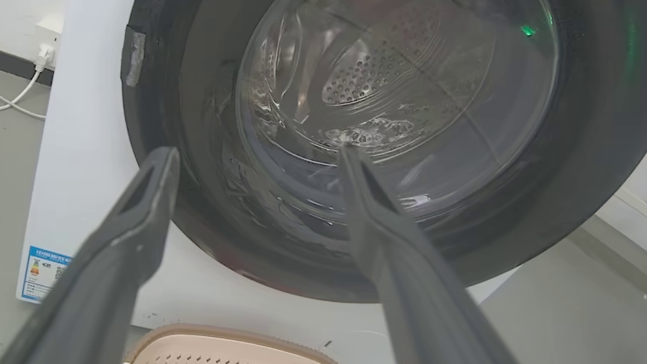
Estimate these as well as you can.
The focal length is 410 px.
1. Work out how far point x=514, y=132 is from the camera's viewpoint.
448 mm
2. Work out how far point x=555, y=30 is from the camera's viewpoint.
368 mm
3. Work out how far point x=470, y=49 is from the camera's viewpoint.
417 mm
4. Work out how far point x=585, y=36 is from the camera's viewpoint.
364 mm
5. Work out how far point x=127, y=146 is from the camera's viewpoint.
393 mm
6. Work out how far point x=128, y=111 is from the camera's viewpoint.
337 mm
